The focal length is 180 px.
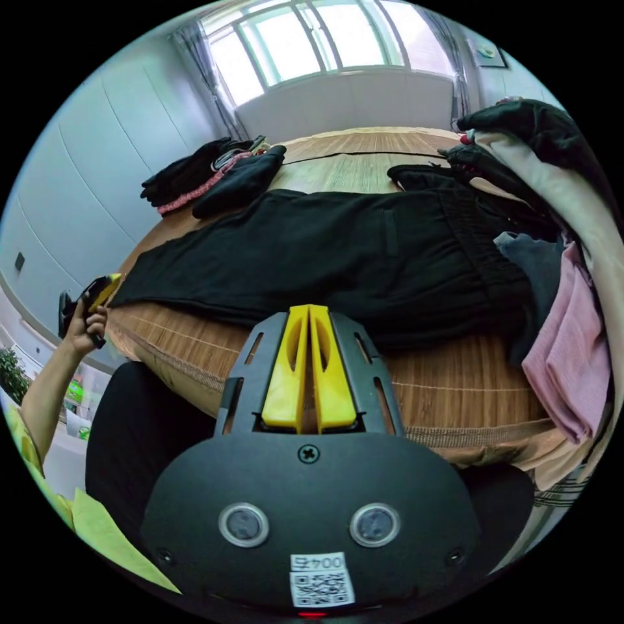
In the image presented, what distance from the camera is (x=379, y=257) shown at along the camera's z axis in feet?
0.64

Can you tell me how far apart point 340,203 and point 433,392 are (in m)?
0.32

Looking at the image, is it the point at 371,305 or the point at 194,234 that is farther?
the point at 194,234

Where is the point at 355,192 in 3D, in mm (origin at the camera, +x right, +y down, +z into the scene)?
(88, -264, 327)

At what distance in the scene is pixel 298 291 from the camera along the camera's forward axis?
19.1cm

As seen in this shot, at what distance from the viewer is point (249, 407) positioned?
0.06 meters

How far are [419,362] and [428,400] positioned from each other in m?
0.03

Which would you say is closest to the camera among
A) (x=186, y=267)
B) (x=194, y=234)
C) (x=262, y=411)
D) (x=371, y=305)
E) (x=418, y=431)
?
(x=262, y=411)

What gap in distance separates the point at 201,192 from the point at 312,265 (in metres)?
0.85

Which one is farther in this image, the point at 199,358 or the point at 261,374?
the point at 199,358

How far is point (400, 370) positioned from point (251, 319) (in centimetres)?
16.1

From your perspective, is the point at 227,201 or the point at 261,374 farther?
the point at 227,201

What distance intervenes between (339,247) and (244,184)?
0.38 meters

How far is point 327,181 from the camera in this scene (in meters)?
0.39

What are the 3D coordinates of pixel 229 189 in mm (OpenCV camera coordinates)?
(-234, -352, 399)

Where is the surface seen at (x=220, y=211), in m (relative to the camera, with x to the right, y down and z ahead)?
(-0.285, -0.319, 0.455)

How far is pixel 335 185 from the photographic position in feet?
1.19

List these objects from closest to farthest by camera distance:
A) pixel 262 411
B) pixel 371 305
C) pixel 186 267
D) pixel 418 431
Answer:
pixel 262 411 → pixel 418 431 → pixel 371 305 → pixel 186 267

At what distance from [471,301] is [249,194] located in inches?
20.42

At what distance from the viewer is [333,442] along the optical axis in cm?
4.6

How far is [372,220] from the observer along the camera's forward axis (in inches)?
9.46

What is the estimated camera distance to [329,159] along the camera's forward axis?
1.603 ft

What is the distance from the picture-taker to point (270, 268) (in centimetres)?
22.8
